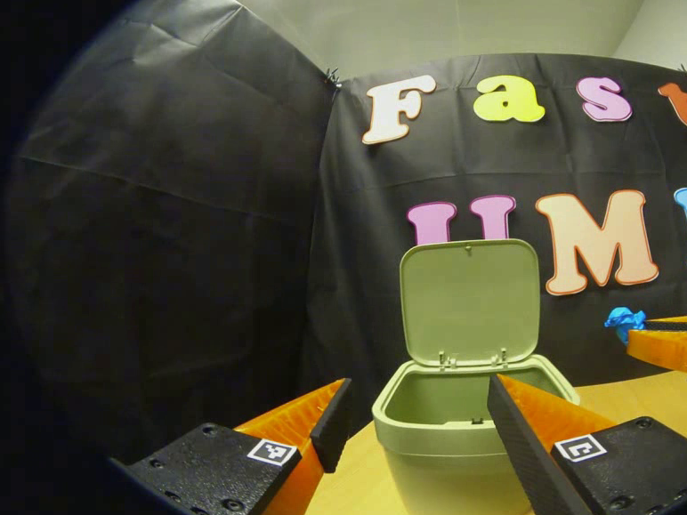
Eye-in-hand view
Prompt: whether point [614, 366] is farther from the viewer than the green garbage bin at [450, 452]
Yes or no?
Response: Yes

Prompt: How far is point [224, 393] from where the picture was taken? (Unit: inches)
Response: ~21.9 in

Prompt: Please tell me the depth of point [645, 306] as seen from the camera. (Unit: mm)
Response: ~416 mm

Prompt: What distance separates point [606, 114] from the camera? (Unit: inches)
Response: ~18.5 in

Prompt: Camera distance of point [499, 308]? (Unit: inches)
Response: ~13.0 in

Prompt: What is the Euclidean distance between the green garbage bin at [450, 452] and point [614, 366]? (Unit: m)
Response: ~0.702 m

